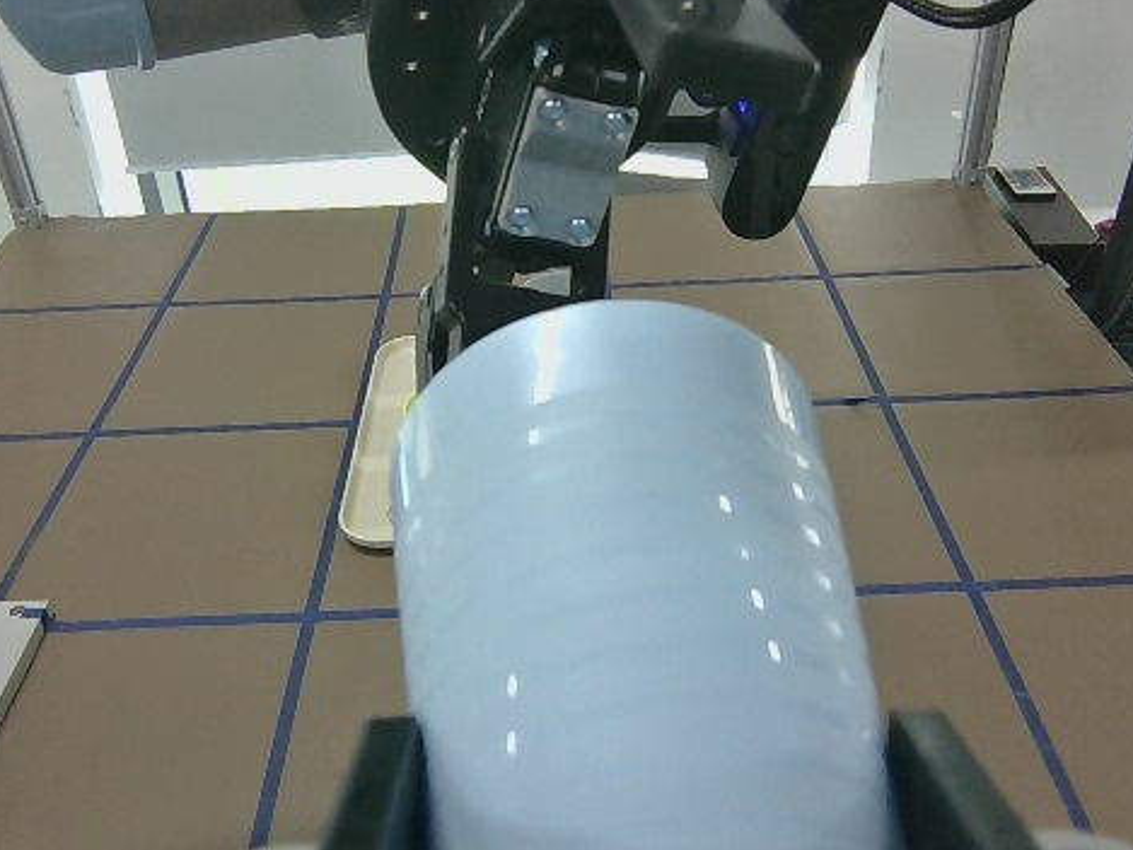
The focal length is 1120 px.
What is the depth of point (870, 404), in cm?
101.4
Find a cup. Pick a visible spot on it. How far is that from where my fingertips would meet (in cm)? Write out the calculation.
Where the fingertips would meet: pixel (652, 771), depth ≈ 16.0 cm
Cup: pixel (626, 612), depth ≈ 13.3 cm
Forward = object depth − fingertip depth = 13.3 − 16.0 = -2.7 cm
Right of the fingertips ≈ -0.5 cm
Down from the fingertips ≈ -2.9 cm
Straight-line distance = √(forward² + right² + down²) = √((-2.7)² + (-0.5)² + (-2.9)²) = 4.0 cm
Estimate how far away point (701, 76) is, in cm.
15.7
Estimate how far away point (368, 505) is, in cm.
91.3
